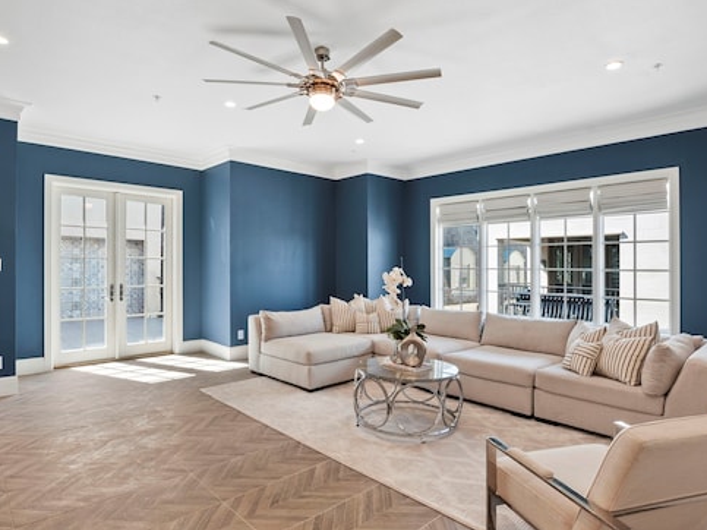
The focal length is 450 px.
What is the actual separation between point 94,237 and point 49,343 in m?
1.45

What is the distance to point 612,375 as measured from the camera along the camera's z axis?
3698 millimetres

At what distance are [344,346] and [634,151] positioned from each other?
158 inches

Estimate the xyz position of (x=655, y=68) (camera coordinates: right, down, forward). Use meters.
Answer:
(2.46, -1.61, 3.68)

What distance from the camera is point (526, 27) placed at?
304 centimetres

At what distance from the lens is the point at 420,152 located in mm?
6548

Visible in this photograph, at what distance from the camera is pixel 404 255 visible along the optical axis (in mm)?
7643

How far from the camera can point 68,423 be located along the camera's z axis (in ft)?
12.7

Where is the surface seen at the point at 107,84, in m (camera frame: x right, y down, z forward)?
(-2.19, -1.61, 3.98)

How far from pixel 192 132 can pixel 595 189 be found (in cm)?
498

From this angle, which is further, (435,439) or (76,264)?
(76,264)

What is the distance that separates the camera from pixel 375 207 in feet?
23.7

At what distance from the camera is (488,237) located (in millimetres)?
6649

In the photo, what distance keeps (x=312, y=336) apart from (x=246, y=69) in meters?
3.15

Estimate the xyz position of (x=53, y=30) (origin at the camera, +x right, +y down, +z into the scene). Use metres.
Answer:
(-2.06, -1.61, 3.06)

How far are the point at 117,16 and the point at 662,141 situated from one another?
537 cm

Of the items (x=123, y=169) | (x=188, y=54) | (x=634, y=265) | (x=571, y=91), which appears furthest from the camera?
(x=123, y=169)

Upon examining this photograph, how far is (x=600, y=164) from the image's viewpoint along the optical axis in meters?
5.46

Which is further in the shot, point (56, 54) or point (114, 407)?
point (114, 407)

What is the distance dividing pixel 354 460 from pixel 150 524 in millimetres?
1343

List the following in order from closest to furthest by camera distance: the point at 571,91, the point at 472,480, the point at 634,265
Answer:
the point at 472,480
the point at 571,91
the point at 634,265

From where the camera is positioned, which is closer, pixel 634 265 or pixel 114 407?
pixel 114 407

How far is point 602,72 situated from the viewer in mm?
3780
